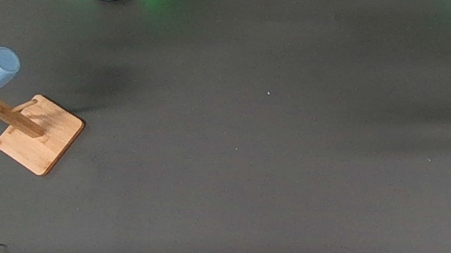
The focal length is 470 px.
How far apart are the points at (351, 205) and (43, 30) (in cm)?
92.1
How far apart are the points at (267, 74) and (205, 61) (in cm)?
16.2
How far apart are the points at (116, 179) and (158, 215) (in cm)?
13.4
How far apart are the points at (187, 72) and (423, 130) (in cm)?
59.6
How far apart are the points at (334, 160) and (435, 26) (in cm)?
43.9
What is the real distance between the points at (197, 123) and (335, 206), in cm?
38.2
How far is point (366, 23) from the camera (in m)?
1.208
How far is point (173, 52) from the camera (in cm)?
120.0
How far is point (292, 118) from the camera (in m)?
1.127
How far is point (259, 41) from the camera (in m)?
1.200
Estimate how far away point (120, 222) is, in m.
1.051
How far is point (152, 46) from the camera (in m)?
1.210
